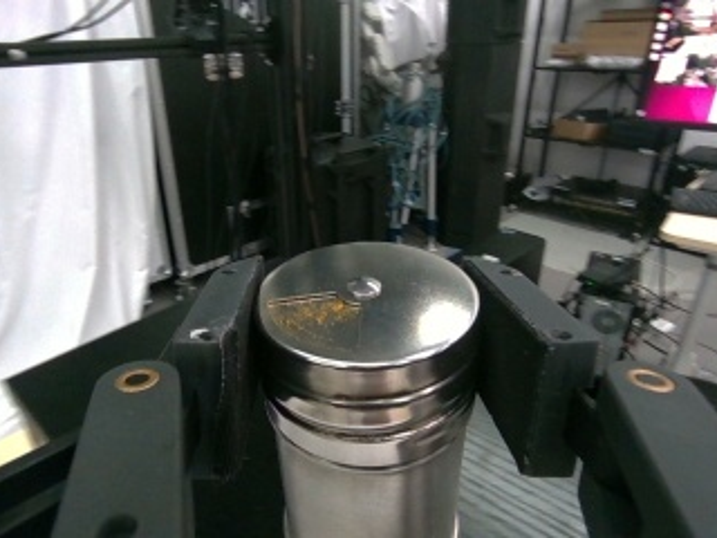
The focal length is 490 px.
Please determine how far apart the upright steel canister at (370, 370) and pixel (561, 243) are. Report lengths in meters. 2.80 m
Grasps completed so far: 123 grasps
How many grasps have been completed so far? So far, 123 grasps have been completed.
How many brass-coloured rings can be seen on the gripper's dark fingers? There are two brass-coloured rings, one on each side.
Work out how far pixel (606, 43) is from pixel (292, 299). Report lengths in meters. 2.98 m
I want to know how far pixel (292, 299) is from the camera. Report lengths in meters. 0.08 m
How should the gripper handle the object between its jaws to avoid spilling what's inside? Keep it upright and grip it firmly but gently, without tipping it over.
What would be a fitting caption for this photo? A robot gripper holds a shiny metal shaker in a cluttered workspace.
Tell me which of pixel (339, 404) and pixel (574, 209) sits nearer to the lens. pixel (339, 404)
